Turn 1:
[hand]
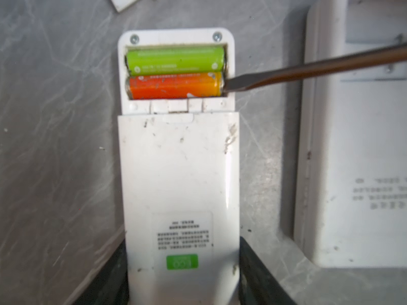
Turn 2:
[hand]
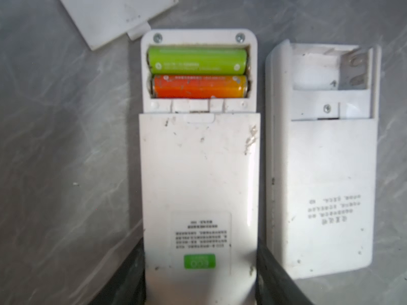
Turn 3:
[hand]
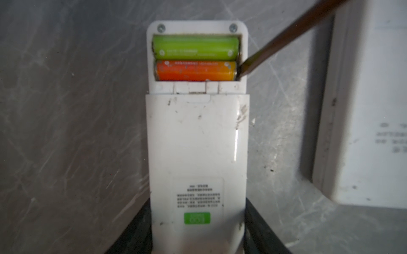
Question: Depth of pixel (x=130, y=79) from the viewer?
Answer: 9.2 cm

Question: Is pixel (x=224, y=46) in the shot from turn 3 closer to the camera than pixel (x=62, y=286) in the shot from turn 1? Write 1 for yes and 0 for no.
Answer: 1

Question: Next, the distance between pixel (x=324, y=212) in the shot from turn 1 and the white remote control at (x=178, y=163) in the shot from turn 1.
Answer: 7.2 cm

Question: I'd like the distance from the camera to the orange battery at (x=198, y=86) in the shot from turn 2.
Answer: 7.5 cm

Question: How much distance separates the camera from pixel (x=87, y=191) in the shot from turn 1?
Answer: 9.0 cm

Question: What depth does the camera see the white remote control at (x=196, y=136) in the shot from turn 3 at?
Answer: 7.5 cm

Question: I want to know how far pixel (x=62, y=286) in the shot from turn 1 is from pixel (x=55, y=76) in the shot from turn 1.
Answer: 11.5 cm

